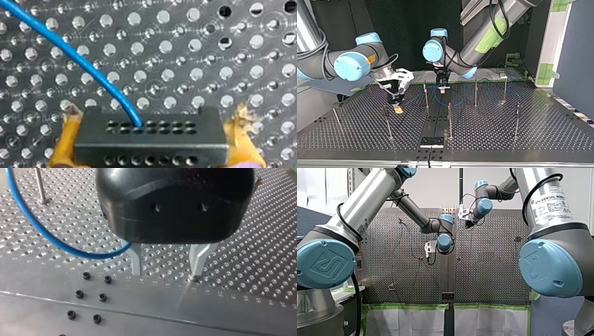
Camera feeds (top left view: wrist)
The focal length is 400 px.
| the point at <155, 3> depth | 27.5 cm |
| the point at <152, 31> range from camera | 28.3 cm |
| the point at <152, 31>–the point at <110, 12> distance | 3.2 cm |
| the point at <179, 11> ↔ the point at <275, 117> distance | 9.9 cm |
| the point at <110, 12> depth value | 28.3 cm |
